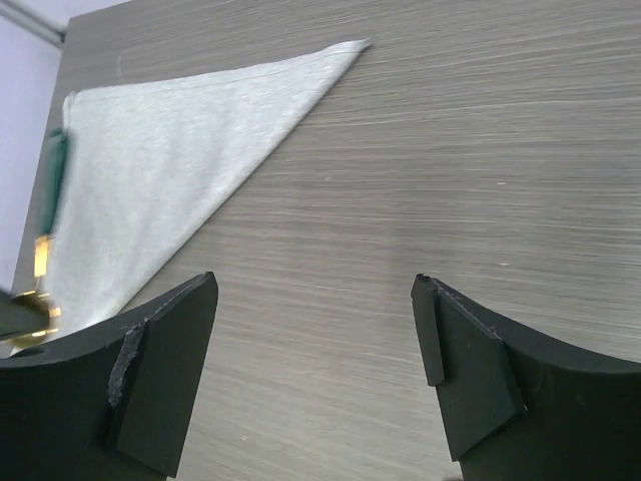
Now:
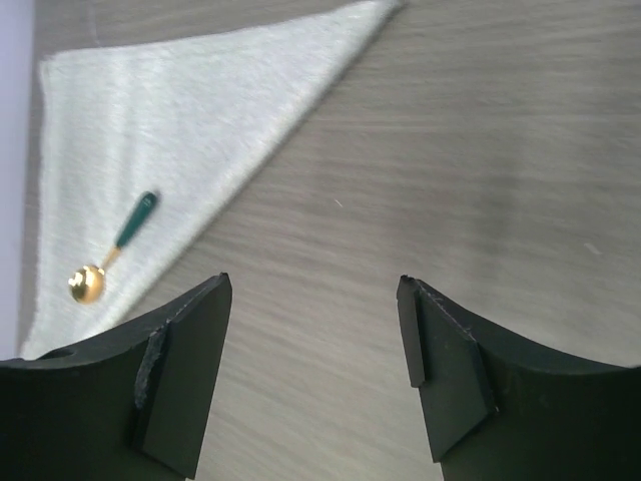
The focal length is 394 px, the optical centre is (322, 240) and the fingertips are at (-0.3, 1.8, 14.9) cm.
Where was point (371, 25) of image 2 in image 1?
[349, 56]
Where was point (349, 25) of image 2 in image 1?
[334, 57]
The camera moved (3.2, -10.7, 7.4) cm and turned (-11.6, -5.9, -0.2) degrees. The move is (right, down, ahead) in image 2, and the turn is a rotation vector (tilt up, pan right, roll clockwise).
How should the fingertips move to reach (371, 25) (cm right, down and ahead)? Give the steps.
In image 1: (349, 56)
Lens distortion: small
Corrected for the turn = (349, 56) rotated by (11.6, 5.9, 0.2) degrees = (397, -56)
Shift in y = -56 − 25 = -81 px
Pixels from centre = -56 − 240 = -296 px
Depth = (focal length × move down − pixels from centre × move ahead) / shift = (394 × (-10.7) − (-296) × 7.4) / (-81) = (-4215.8 − (-2190.4)) / (-81) = -2025.4 / (-81) = 25.0 cm
Right of the camera = (x − centre x) × depth / focal length = (371 − 322) × 25.0 / 394 = 3.1 cm
Down from the camera = (y − centre y) × depth / focal length = (25 − 240) × 25.0 / 394 = -13.6 cm
Offset = (right, down, depth) − fingertips = (3.1, -13.6, 25.0) − (-0.3, 1.8, 14.9) = (3.4, -15.4, 10.1) cm
Between the fingers? no
